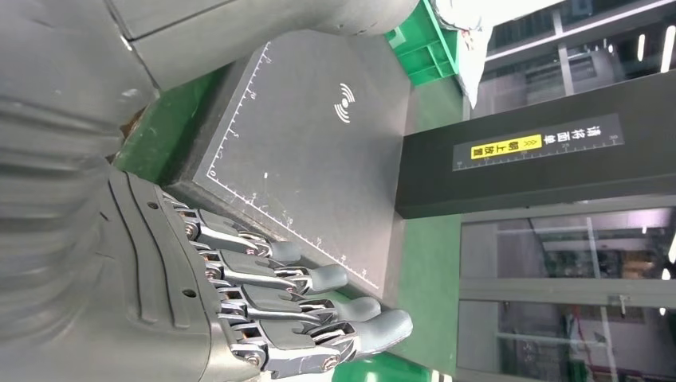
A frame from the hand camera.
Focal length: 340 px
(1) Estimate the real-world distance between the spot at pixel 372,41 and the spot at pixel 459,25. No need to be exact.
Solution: 0.20 meters
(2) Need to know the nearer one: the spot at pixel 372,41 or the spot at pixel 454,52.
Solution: The spot at pixel 372,41
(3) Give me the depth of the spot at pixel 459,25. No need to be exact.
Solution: 0.57 meters
